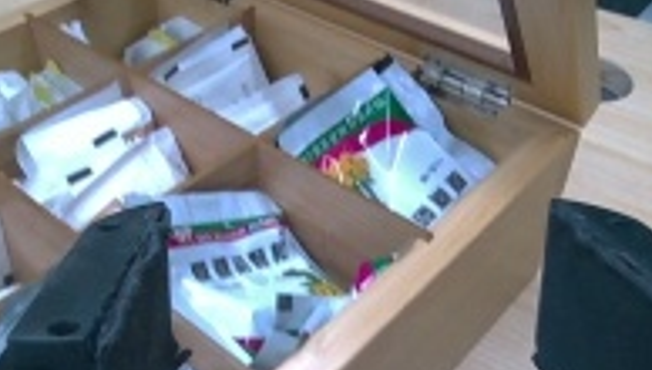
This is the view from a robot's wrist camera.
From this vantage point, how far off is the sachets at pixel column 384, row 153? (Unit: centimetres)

approx. 27.1 centimetres

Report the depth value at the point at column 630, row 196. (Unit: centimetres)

approx. 34.4 centimetres

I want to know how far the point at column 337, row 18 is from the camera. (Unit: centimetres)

approx. 30.9 centimetres

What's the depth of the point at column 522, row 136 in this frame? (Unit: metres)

approx. 0.260 metres

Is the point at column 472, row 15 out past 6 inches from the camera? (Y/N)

Y

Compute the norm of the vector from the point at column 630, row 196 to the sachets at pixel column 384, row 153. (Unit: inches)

approx. 5.6 inches

